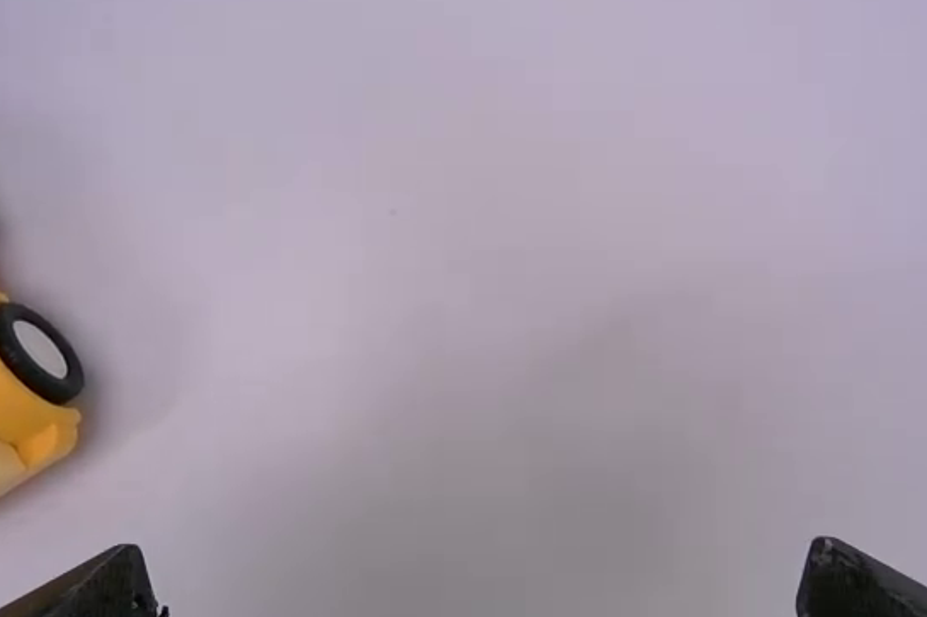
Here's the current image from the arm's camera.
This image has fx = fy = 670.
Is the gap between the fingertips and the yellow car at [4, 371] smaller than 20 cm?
yes
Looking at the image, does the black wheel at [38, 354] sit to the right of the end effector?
no
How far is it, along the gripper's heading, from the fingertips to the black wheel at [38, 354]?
6.2 cm
